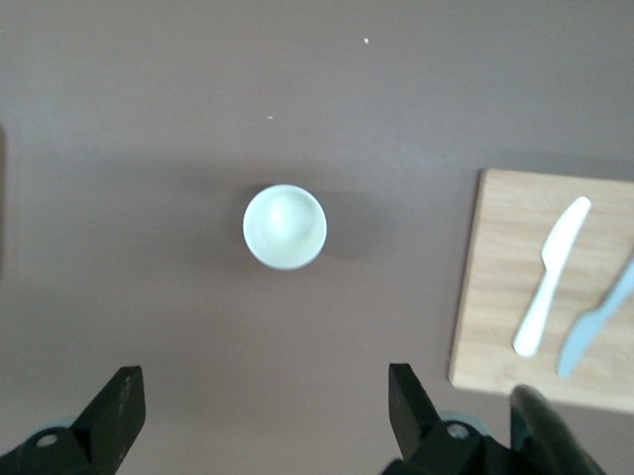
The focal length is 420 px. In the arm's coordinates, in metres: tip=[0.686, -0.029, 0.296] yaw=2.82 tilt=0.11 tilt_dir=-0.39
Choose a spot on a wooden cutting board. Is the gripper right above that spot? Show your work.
Wooden cutting board: pixel (520, 206)
Where the gripper would land: (307, 255)
Offset right in the image ≈ 0.215 m
Offset up in the image ≈ 0.041 m
Image right, in the arm's axes = (cos(yaw), sin(yaw)) = (cos(2.82), sin(2.82)) = (-0.949, 0.316)
Image up, in the arm's axes = (-sin(yaw), cos(yaw)) = (-0.316, -0.949)
Move = offset right * image right + offset up * image up = 0.215 * (-0.949, 0.316) + 0.041 * (-0.316, -0.949) = (-0.217, 0.029) m
Goal = tip + move = (0.686, -0.029) + (-0.217, 0.029) = (0.469, 0.000) m
Length of the move = sqrt((-0.217)^2 + 0.029^2) = 0.219 m
Lined up (within 0.02 m)? 0.219 >= 0.02, so no
